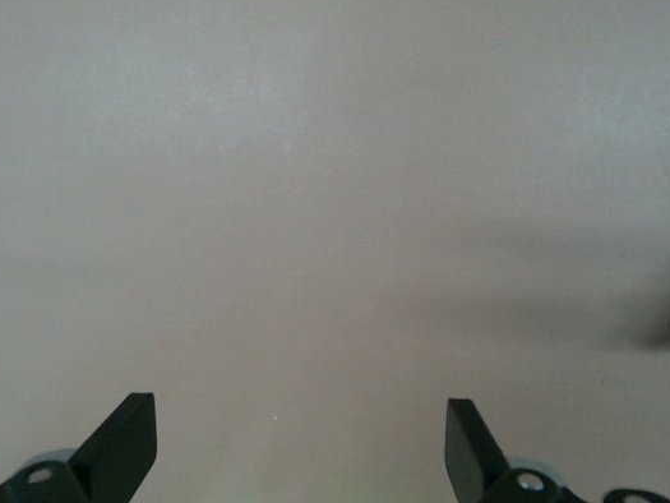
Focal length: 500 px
* **depth of pixel (208,457):** 67.4 centimeters
* **pixel (220,67) or pixel (17,338) farther away:** pixel (17,338)
* **depth of pixel (88,141):** 61.0 centimeters
* **distance between pixel (17,338) and pixel (88,141):** 29.2 centimeters
* **depth to pixel (347,335):** 62.6 centimeters
* **pixel (294,301) z-depth:** 62.4 centimeters
* **estimated depth of pixel (543,435):** 62.6 centimeters
